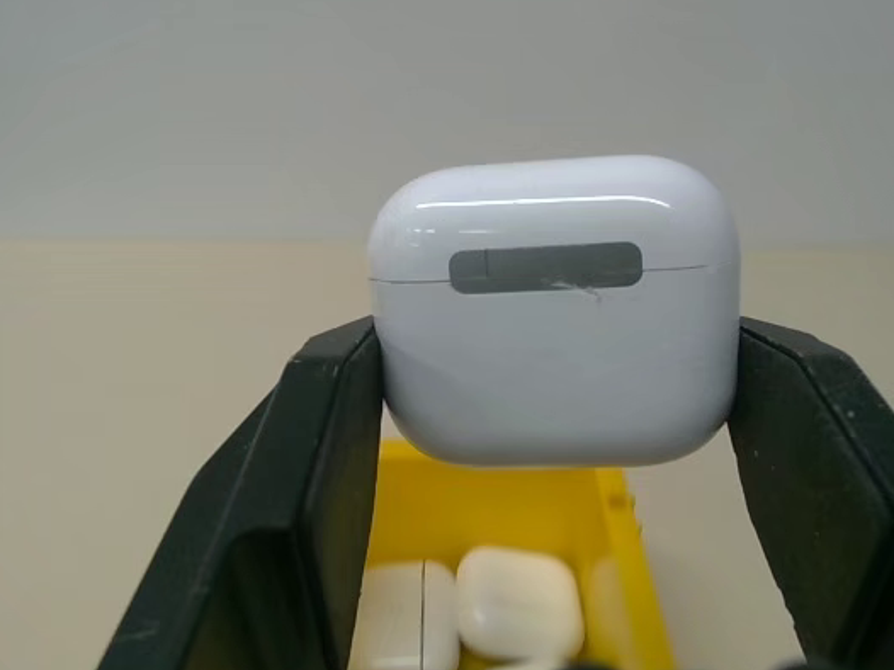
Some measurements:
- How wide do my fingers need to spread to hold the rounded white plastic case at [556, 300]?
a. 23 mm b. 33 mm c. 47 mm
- c. 47 mm
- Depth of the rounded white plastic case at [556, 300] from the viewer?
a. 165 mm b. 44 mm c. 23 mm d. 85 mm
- d. 85 mm
